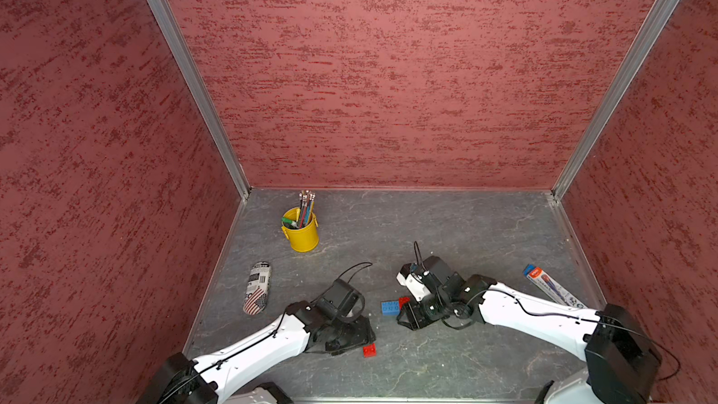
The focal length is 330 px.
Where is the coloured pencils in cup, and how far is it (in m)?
(307, 198), 0.970 m
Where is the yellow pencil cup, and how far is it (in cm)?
(305, 238), 103.6 cm
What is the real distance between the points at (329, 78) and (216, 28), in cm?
30.0
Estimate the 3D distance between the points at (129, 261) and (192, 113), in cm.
46.5
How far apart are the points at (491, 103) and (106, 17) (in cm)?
93.4
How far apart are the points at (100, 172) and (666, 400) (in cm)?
135.2
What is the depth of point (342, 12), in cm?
79.8
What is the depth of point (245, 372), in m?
0.48
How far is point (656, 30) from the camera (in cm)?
81.5
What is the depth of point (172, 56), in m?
0.85
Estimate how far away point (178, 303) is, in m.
0.89
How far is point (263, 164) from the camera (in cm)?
117.8
